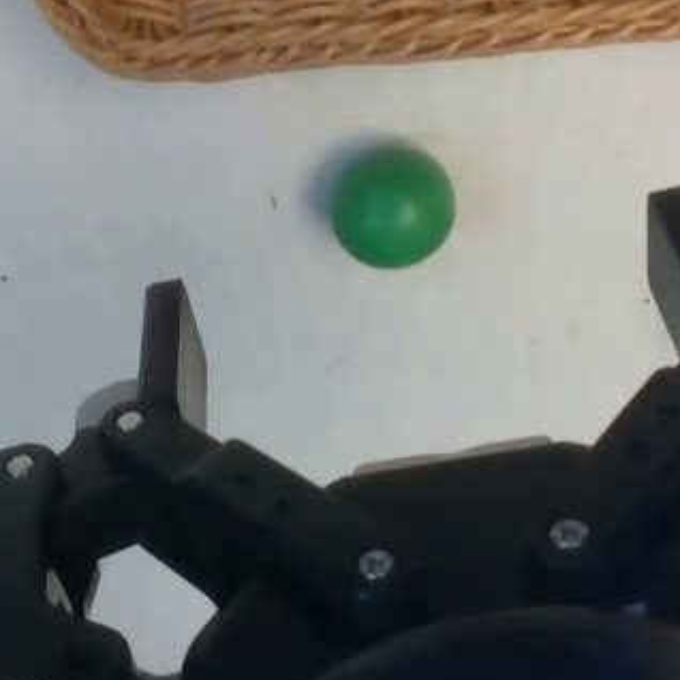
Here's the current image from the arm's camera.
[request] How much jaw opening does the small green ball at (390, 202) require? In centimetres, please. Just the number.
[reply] 4.2
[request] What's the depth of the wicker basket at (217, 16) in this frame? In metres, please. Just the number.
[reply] 0.380
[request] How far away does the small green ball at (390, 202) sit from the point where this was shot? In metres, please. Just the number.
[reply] 0.444
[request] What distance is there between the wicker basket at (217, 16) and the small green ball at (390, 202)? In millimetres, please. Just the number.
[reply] 95
